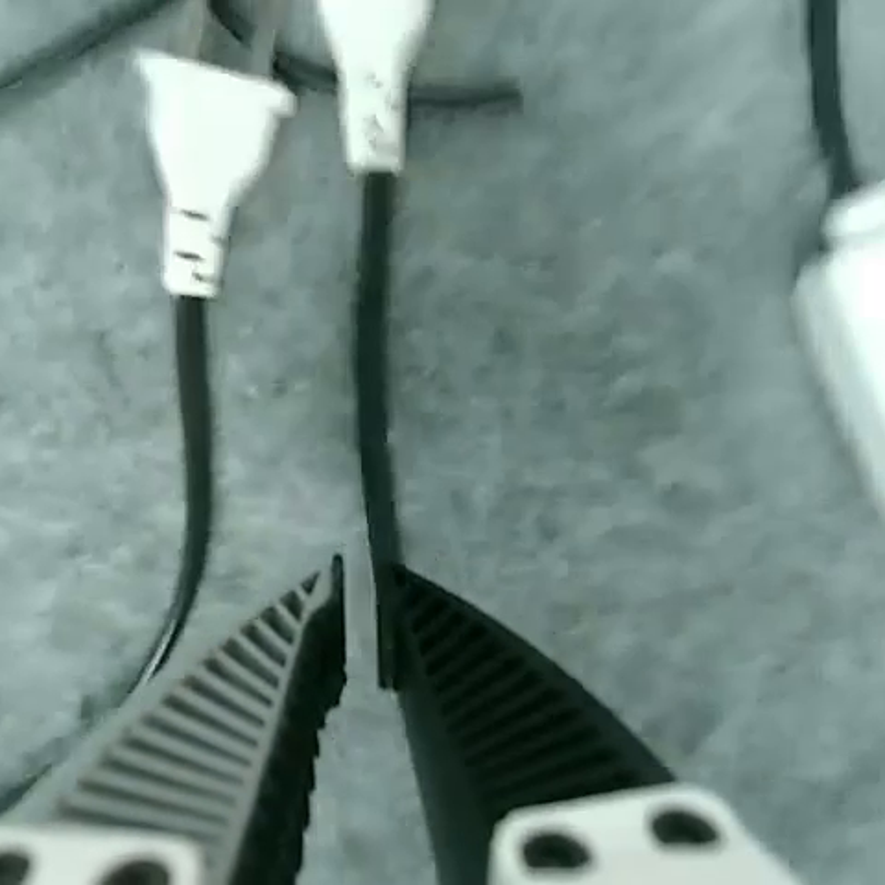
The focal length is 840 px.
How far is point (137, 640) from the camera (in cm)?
13.8
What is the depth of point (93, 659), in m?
0.139
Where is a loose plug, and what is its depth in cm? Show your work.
Position in the image: (209, 159)
Opposite edges: (163, 283), (219, 67)
Apparent size = √((219 − 163)² + (283 − 67)²) = 223 px
Physical size ≈ 3.2 cm
Distance = focal length × physical size ÷ apparent size = 840 × 3.2 ÷ 223 = 12.1 cm
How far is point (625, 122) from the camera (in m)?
0.122
